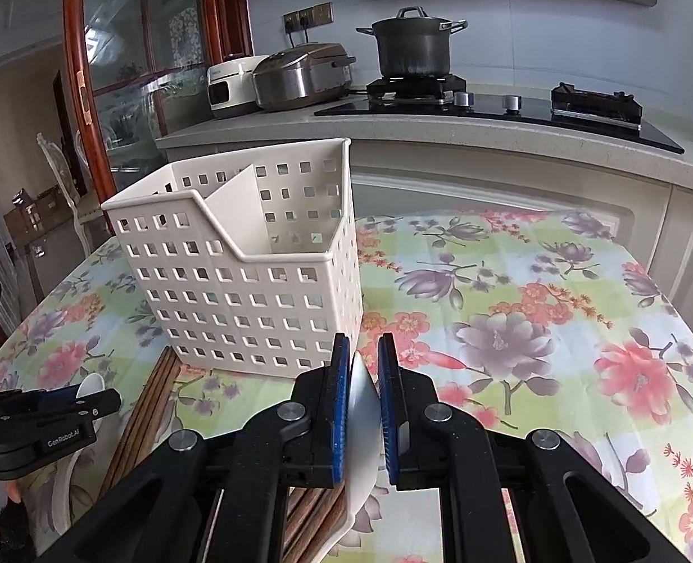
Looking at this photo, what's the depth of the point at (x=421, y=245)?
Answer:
381mm
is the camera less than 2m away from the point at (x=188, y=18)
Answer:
yes
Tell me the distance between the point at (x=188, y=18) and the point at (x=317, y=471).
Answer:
1797mm
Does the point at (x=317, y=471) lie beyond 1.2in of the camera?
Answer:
yes
